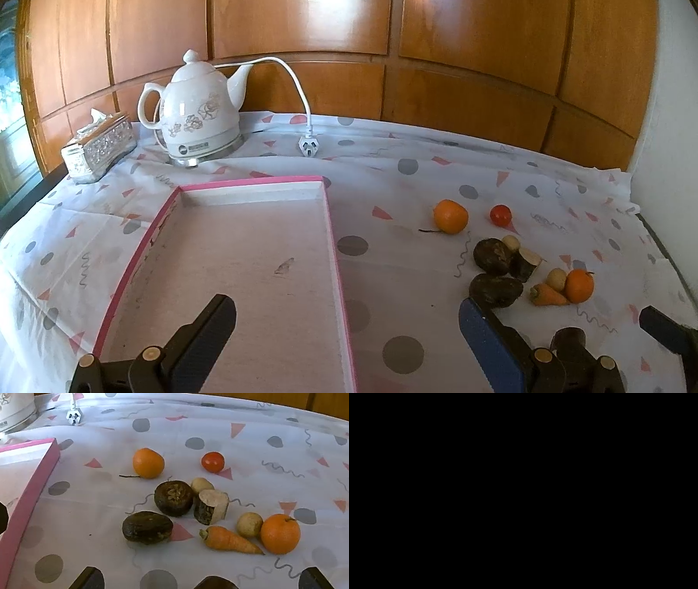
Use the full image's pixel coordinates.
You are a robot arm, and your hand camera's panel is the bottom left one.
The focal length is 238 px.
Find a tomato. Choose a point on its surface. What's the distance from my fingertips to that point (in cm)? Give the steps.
Where the fingertips would meet: at (203, 562), depth ≈ 12.9 cm
Tomato: at (213, 462), depth ≈ 31.0 cm
Ahead = object depth − fingertip depth = 31.0 − 12.9 = 18.1 cm
Right of the fingertips ≈ 1.5 cm
Down from the fingertips ≈ -8.2 cm
Straight-line distance = √(ahead² + right² + down²) = √(18.1² + 1.5² + (-8.2)²) = 19.9 cm
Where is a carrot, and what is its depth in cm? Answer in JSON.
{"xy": [229, 540], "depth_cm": 21.5}
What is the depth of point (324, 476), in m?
0.338
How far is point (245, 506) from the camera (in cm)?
27.1
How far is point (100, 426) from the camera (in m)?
0.380
